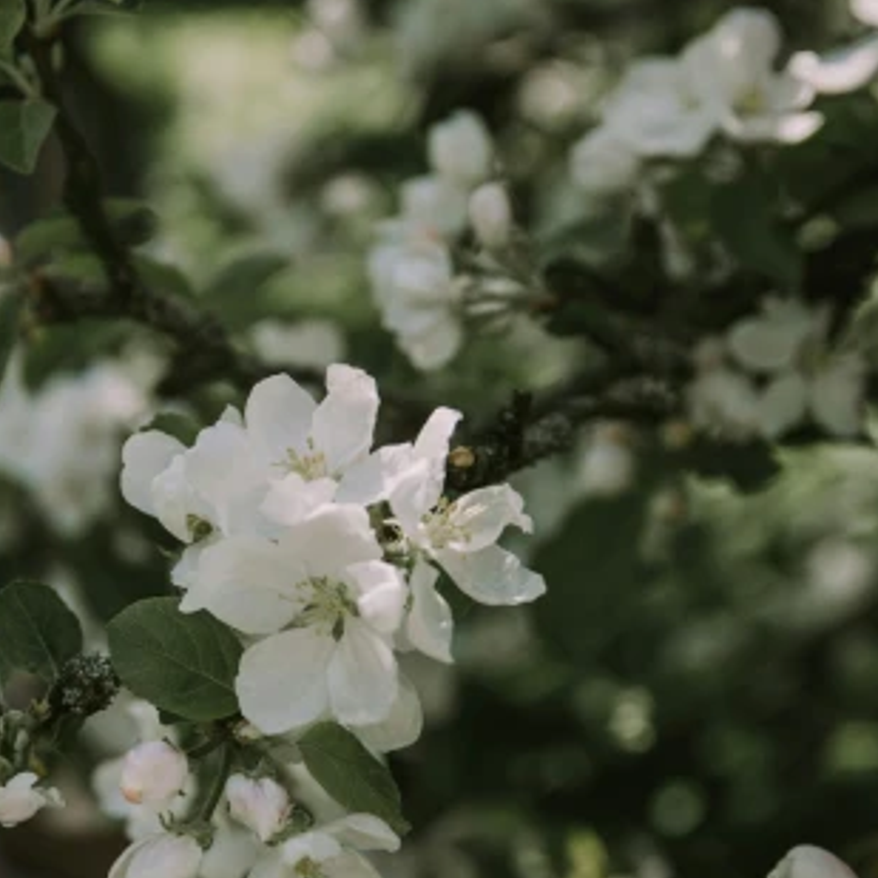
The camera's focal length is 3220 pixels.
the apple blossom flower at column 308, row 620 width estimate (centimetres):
4.1
